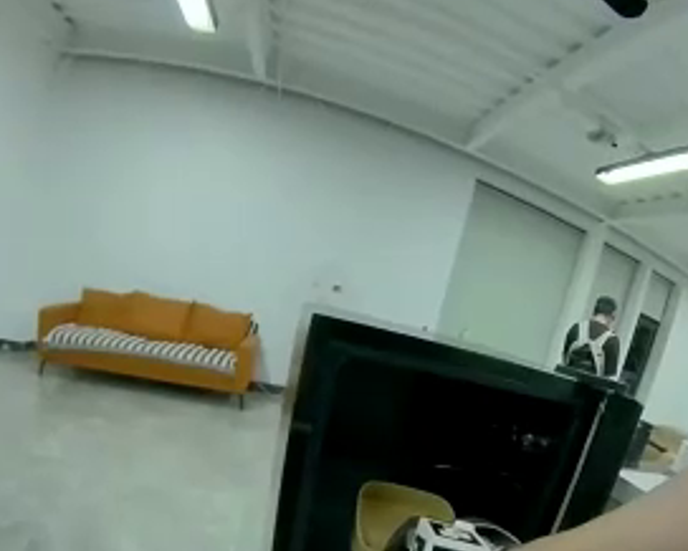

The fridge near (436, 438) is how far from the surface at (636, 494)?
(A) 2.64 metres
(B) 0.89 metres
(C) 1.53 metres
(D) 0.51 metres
B
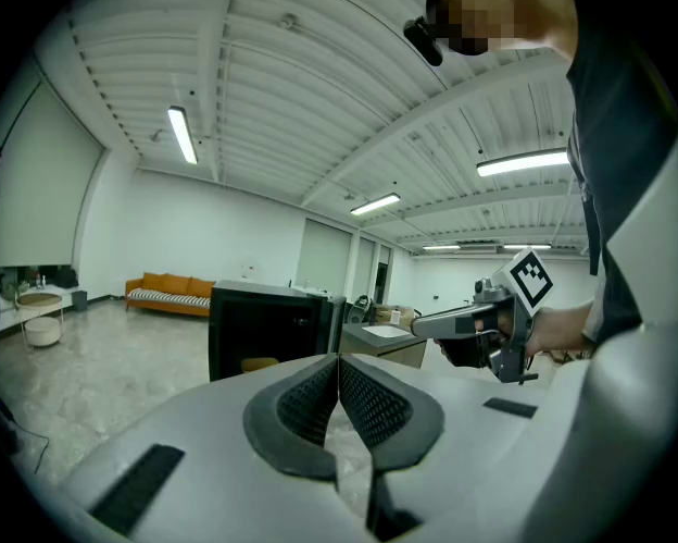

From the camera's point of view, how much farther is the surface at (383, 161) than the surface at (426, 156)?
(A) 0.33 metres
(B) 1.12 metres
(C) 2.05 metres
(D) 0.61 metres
A
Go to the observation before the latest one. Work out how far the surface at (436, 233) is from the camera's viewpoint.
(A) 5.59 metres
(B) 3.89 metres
B
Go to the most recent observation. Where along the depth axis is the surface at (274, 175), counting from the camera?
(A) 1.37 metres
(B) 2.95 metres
B
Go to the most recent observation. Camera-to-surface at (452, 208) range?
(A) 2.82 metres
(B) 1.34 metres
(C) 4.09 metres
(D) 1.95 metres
A
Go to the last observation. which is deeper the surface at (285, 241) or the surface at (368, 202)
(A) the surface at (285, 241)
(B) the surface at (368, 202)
A
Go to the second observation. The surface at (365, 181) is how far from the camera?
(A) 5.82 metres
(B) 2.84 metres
B
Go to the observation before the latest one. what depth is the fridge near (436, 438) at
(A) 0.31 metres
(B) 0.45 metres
B
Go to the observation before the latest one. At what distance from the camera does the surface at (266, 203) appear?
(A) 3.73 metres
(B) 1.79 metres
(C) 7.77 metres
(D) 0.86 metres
A
